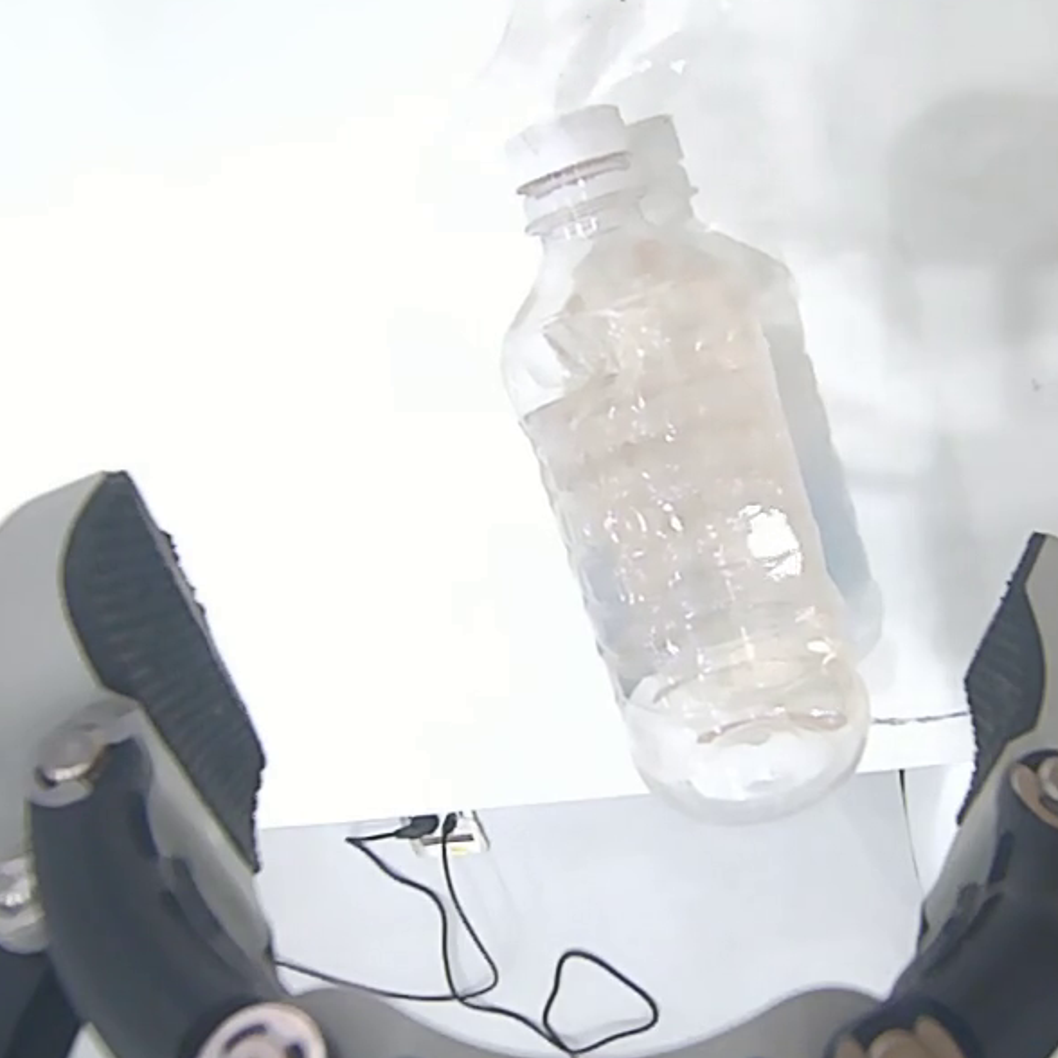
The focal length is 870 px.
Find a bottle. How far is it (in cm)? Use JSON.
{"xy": [636, 349], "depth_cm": 20.2}
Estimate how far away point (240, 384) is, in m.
0.294
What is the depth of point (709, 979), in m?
1.155
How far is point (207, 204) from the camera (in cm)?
27.4
